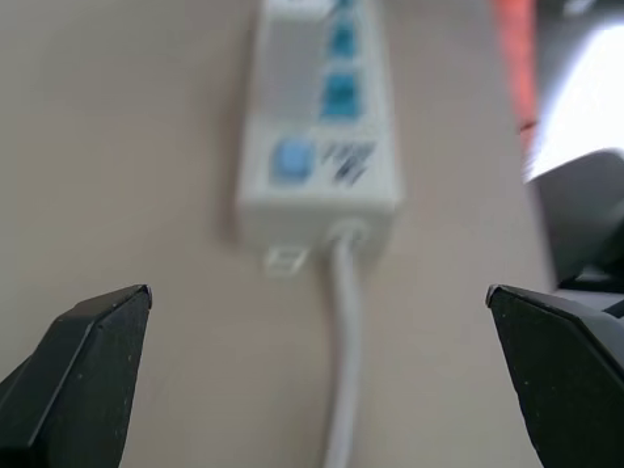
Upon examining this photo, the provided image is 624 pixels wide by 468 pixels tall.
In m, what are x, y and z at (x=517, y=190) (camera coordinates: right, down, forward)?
(0.090, -0.019, 0.238)

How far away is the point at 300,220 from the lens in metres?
0.188

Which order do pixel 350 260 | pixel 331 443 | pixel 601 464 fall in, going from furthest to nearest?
pixel 350 260
pixel 331 443
pixel 601 464

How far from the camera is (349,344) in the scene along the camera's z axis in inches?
7.17

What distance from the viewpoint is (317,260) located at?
0.204 meters

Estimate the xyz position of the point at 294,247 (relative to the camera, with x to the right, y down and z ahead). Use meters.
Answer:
(-0.007, 0.005, 0.202)

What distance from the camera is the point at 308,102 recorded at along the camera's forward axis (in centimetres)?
19.5

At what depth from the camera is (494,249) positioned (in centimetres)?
21.6

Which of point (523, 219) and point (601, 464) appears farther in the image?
point (523, 219)

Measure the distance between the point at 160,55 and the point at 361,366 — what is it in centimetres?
19.8

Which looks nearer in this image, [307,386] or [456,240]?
[307,386]

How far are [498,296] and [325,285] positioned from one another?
10.1cm

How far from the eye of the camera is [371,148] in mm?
193

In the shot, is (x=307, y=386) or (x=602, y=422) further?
(x=307, y=386)

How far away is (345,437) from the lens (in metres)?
0.163

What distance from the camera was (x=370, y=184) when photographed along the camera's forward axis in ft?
0.602

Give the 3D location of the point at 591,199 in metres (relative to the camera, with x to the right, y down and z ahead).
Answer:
(0.191, -0.023, 0.370)

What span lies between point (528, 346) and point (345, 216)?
10.1cm

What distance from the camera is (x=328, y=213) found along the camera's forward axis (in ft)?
0.603

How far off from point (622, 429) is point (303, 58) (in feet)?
0.488

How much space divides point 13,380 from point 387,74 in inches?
9.84

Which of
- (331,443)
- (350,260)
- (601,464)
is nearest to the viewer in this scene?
(601,464)

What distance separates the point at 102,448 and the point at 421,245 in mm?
162
